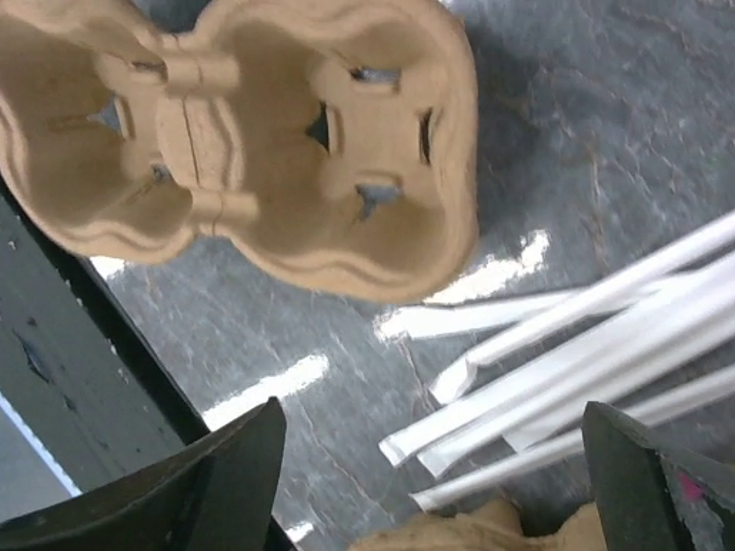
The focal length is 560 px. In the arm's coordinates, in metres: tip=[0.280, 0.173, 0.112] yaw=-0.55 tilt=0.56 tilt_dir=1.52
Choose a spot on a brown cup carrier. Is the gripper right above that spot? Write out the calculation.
Brown cup carrier: pixel (301, 127)
Spot straight below the gripper: (501, 304)
Offset right in the picture ~ -0.080 m
Offset up in the picture ~ 0.071 m
Picture right, in the arm's axes = (cos(yaw), sin(yaw)) = (cos(-0.55), sin(-0.55)) = (0.853, -0.523)
Picture up, in the arm's axes = (-sin(yaw), cos(yaw)) = (0.523, 0.853)
Move = offset right * picture right + offset up * picture up = -0.080 * (0.853, -0.523) + 0.071 * (0.523, 0.853) = (-0.031, 0.102) m
Goal = tip + move = (0.280, 0.173) + (-0.031, 0.102) = (0.249, 0.275) m
Length of the move = sqrt((-0.031)**2 + 0.102**2) = 0.107 m
Lined up (within 0.02 m)? 0.107 >= 0.02, so no
